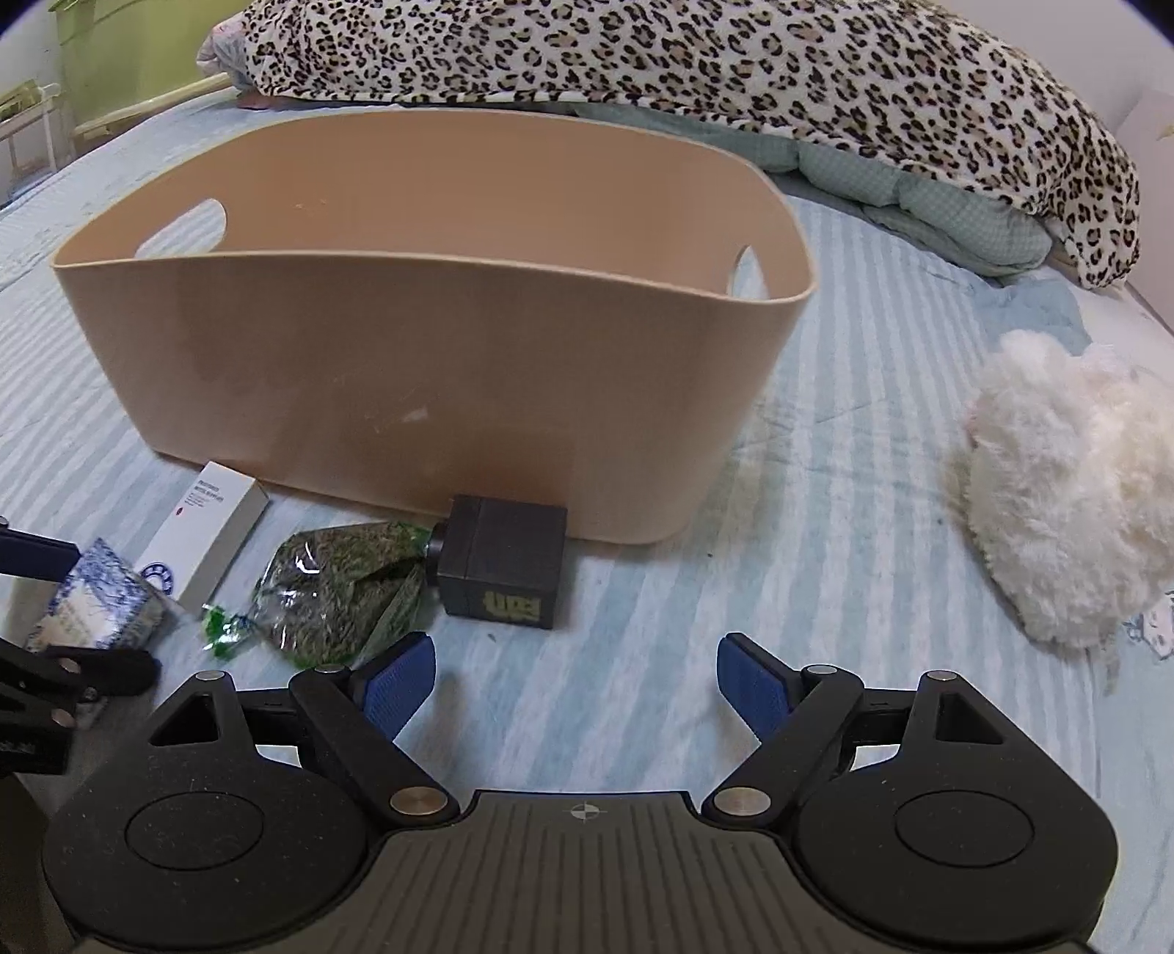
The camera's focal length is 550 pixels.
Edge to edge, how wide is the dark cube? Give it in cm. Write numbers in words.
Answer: Four centimetres
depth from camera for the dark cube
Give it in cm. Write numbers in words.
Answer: Seventeen centimetres
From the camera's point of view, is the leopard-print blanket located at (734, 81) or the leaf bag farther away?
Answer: The leopard-print blanket
